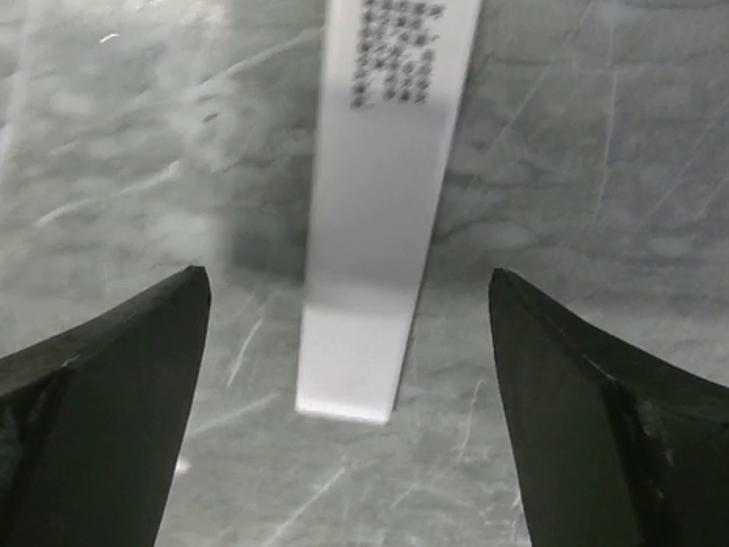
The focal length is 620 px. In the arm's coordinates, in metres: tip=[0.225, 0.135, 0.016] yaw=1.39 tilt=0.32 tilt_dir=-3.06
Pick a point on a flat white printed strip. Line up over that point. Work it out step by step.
Flat white printed strip: at (398, 134)
Spot straight below the gripper: (349, 263)
Gap right in the picture ≈ 0.012 m
Gap up in the picture ≈ 0.037 m
Picture right, in the arm's axes = (cos(yaw), sin(yaw)) = (cos(1.39), sin(1.39)) = (0.180, 0.984)
Picture up, in the arm's axes = (-sin(yaw), cos(yaw)) = (-0.984, 0.180)
Move = gap right · picture right + gap up · picture up = 0.012 · (0.180, 0.984) + 0.037 · (-0.984, 0.180) = (-0.034, 0.018) m
Goal = tip + move = (0.225, 0.135) + (-0.034, 0.018) = (0.191, 0.153) m
Distance to move = √((-0.034)² + 0.018²) = 0.038 m
Already lined up (within 0.02 m)? 0.038 ≥ 0.02, so no
